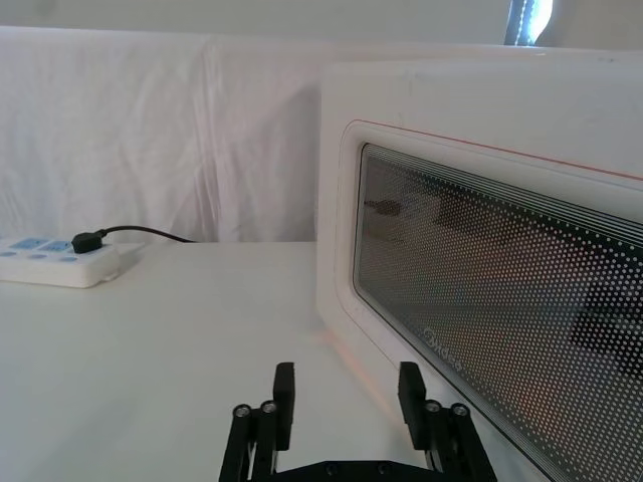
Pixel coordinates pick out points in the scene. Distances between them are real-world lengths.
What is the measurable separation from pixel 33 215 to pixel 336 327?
0.574m

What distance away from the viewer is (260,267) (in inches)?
21.37

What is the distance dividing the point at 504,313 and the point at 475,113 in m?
0.099

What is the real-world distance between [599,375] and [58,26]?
921mm

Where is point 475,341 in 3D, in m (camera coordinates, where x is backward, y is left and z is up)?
(-0.217, -0.082, -0.055)

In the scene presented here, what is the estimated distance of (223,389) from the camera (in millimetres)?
325

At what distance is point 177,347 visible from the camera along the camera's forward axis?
0.375 m

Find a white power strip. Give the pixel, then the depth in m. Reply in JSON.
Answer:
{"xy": [55, 259], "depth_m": 0.476}

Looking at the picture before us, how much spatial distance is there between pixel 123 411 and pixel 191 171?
425 millimetres

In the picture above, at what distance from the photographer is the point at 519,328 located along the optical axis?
0.191 metres

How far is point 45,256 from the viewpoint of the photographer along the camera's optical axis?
0.481 metres

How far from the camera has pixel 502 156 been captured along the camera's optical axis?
18.2cm

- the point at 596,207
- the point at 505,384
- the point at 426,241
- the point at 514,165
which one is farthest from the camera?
the point at 426,241

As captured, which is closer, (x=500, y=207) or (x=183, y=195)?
(x=500, y=207)

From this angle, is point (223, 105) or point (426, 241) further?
point (223, 105)

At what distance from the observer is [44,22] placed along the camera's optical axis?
2.315ft

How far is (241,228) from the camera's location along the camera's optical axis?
68.5cm

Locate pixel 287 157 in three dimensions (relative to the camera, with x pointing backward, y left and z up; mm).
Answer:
(-651, 60, 137)
